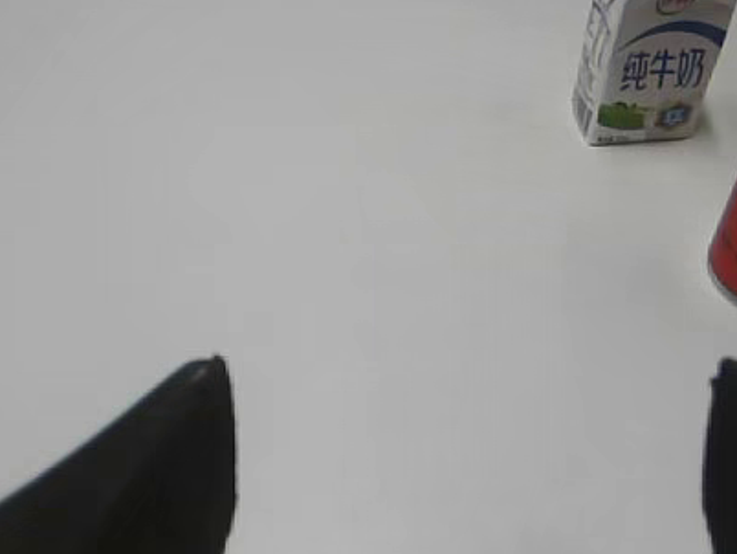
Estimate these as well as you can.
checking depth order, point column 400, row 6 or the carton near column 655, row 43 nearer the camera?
carton near column 655, row 43
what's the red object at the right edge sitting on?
a white surface
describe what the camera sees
A mostly empty white surface with a white and blue milk carton at the top right, a red object cut off at the right edge, and dark gripper fingers in the bottom corners.
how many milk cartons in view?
one
